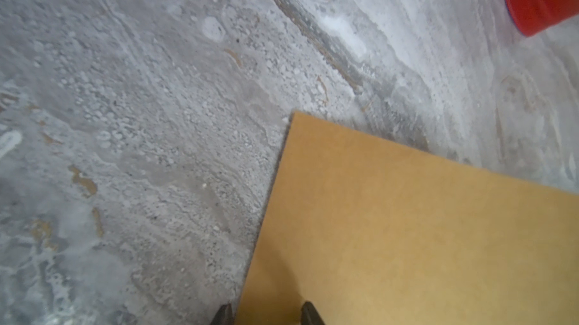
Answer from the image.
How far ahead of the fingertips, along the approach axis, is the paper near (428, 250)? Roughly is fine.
1 inch
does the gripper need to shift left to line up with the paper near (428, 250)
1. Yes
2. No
2
